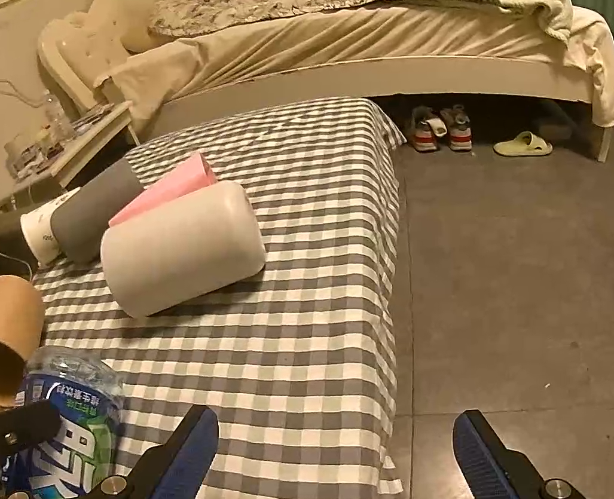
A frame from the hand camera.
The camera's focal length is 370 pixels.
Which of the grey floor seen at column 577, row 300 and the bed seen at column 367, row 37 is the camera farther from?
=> bed
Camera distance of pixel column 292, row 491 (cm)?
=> 14.5
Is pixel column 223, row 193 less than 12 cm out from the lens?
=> no
